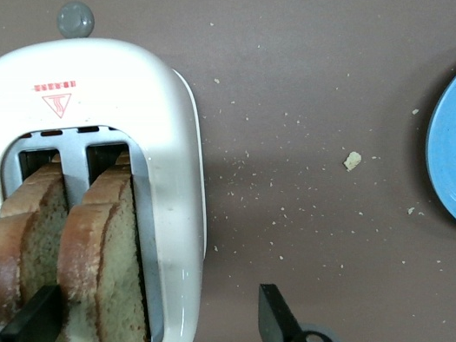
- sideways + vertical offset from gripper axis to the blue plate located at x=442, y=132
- 25.5 cm right, 7.9 cm up
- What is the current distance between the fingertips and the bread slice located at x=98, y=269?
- 3.6 cm
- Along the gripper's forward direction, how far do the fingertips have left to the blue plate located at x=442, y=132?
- 15.7 cm
